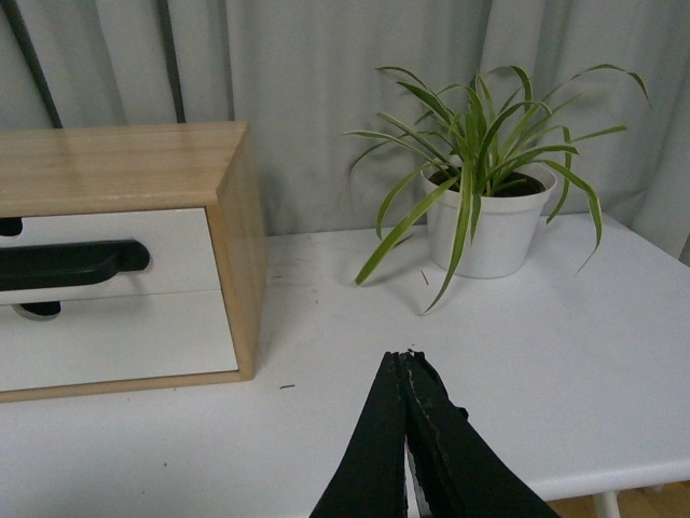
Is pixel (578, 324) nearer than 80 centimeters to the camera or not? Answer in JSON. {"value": true}
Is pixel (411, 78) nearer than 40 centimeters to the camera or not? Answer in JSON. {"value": false}
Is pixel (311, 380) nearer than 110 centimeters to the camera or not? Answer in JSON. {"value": true}
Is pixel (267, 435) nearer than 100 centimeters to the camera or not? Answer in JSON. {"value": true}
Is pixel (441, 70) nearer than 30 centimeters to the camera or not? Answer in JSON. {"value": false}
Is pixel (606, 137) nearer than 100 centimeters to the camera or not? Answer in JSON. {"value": true}
